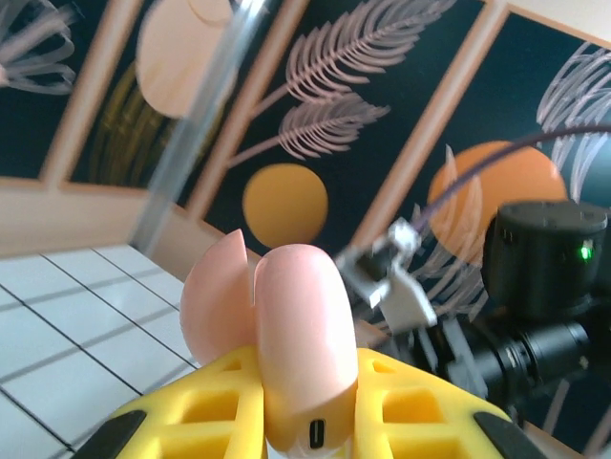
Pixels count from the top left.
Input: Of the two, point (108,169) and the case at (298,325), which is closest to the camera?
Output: The case at (298,325).
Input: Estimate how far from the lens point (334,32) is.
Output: 72.7 centimeters.
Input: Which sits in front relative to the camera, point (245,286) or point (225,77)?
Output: Point (245,286).
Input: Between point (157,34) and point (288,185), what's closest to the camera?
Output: Point (157,34).
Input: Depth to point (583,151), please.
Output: 62.8 centimeters.
